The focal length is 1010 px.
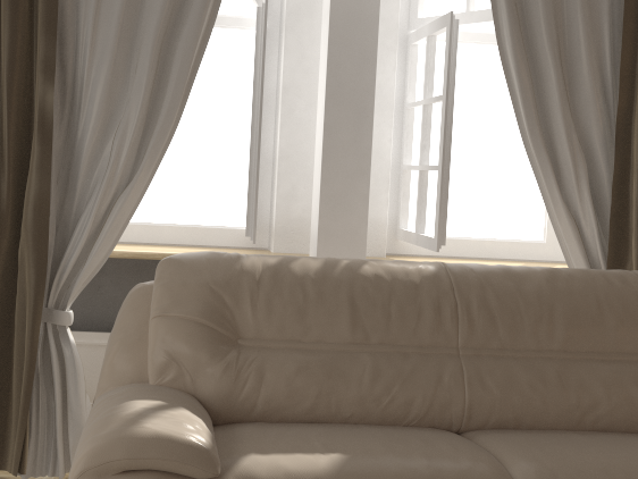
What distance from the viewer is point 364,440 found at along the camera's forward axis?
2.60m

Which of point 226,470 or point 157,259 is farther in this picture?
point 157,259

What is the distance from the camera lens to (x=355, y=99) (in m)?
4.01

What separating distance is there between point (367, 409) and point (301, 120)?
71.5 inches

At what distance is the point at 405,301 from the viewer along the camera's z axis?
298 centimetres

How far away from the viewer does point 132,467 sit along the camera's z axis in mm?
2257

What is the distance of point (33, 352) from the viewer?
3463 millimetres

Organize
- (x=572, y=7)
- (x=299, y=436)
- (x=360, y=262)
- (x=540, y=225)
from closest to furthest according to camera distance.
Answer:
(x=299, y=436), (x=360, y=262), (x=572, y=7), (x=540, y=225)

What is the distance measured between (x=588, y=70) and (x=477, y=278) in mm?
1109

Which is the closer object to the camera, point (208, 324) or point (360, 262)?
point (208, 324)

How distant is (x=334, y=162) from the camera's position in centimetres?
402

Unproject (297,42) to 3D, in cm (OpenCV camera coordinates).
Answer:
(-9, -85, 433)

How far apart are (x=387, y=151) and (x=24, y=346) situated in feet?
5.88

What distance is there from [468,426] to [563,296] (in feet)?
1.64

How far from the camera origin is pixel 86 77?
3508 mm

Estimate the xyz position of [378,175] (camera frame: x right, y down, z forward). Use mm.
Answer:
(259, -281, 4422)

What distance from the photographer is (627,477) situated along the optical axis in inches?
98.3

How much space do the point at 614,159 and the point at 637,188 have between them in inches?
5.5

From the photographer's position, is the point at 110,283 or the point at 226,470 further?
the point at 110,283

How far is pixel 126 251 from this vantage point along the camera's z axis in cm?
405

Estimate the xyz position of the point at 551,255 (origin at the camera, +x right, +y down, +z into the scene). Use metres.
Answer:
(1.06, 0.07, 4.68)

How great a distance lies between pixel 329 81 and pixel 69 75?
1041 mm

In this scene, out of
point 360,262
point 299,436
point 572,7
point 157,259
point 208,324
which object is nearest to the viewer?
point 299,436
